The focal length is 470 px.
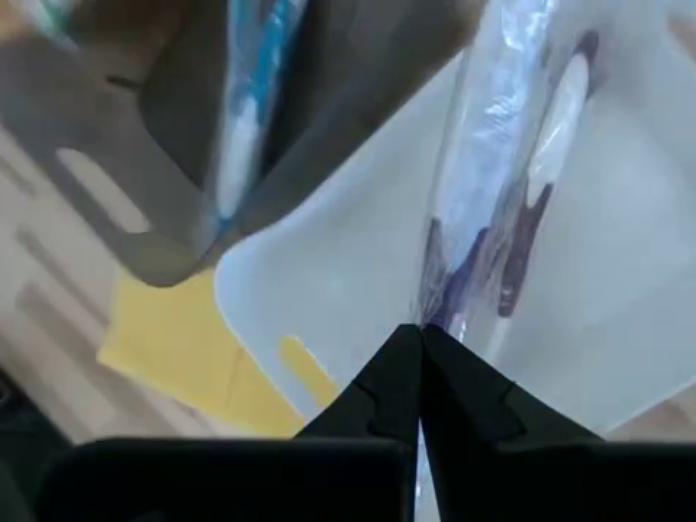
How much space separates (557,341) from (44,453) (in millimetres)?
382

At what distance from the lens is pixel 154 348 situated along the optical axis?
0.315 meters

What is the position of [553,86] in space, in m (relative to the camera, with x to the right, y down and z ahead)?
(0.087, -0.074, 0.195)

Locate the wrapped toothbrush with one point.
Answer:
(435, 290)

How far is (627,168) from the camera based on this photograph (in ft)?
0.684

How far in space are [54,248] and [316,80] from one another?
222mm

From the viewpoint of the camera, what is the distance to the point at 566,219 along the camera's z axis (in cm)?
22.1

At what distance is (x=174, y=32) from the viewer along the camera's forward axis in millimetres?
273

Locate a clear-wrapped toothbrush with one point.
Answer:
(492,160)

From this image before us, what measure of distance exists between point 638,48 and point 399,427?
0.219 metres

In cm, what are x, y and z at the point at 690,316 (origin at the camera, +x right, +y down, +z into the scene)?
(16.0, 2.6, 21.0)

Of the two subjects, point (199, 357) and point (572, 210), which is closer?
point (572, 210)

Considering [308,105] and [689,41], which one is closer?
[689,41]

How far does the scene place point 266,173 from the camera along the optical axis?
0.884 ft

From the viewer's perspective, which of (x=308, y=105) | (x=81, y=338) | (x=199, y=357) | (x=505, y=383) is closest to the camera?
(x=505, y=383)

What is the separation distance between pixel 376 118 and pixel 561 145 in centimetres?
9.2

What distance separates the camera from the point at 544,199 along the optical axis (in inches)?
8.47

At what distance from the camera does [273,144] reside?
26.6 cm

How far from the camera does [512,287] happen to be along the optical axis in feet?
0.753
